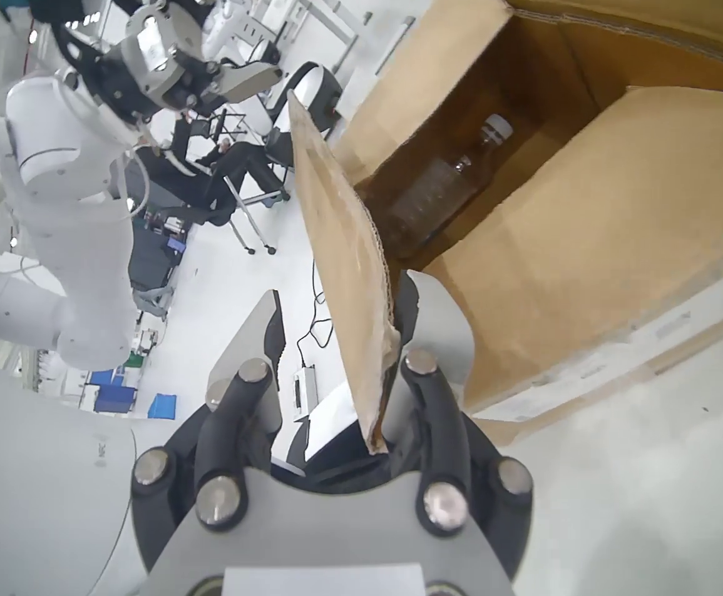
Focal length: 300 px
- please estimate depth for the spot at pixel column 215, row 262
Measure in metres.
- 3.417 m
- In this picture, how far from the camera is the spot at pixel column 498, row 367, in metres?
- 0.141 m
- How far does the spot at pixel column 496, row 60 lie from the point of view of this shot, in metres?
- 0.249 m
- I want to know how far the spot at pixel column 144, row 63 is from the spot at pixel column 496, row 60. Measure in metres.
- 0.291 m
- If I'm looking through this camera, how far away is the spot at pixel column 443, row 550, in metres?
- 0.057 m
